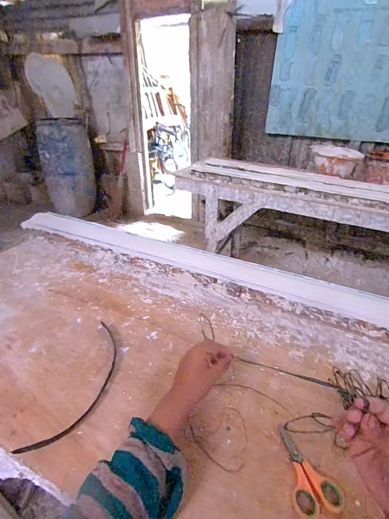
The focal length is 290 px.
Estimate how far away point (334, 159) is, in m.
1.527
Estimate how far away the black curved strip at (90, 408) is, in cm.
51.0
